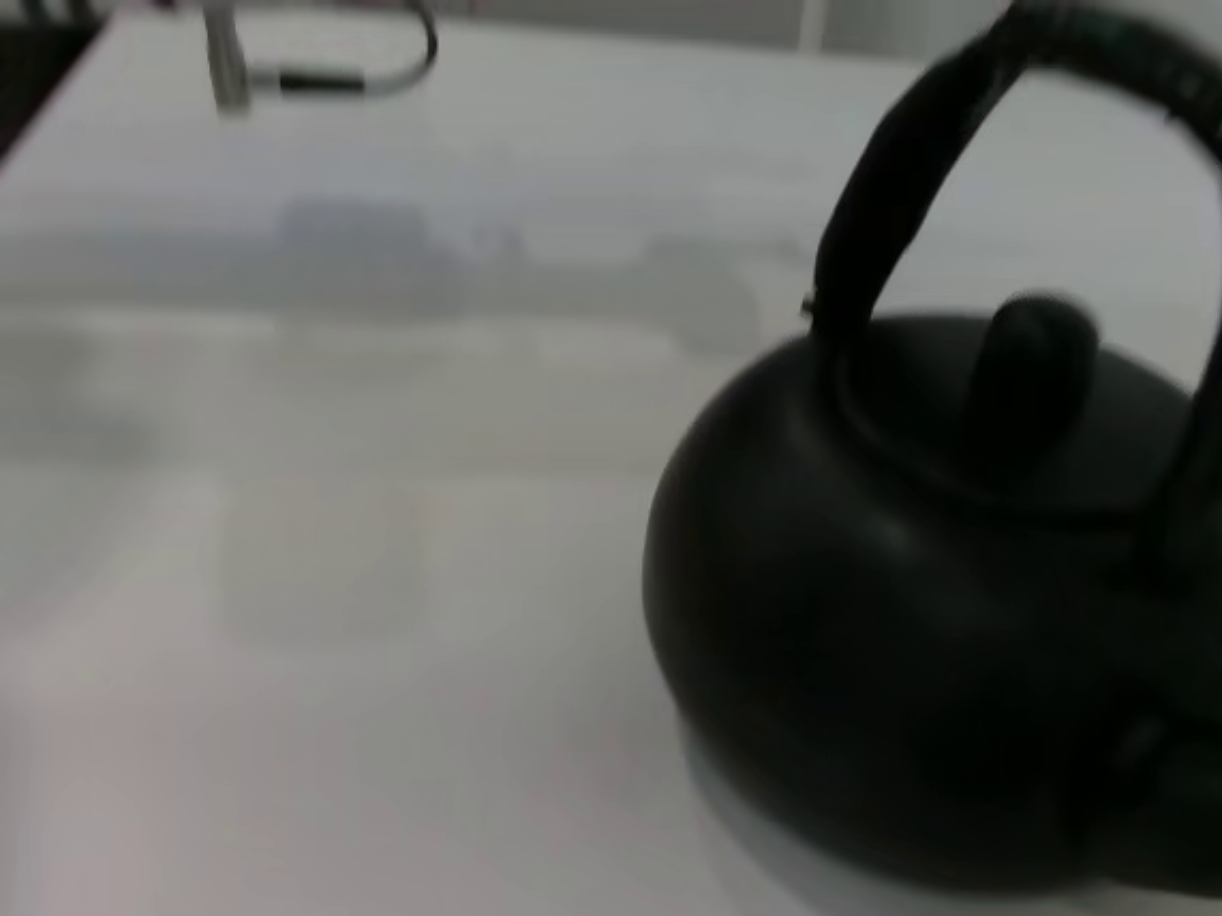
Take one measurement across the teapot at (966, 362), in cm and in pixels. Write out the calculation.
Real size ≈ 15.3 cm
Edges: (928, 74), (1036, 891)
Apparent size = √((1036 - 928)² + (891 - 74)²) = 824 px
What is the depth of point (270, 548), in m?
0.32
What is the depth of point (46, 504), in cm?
32.8
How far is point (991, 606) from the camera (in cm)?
21.5
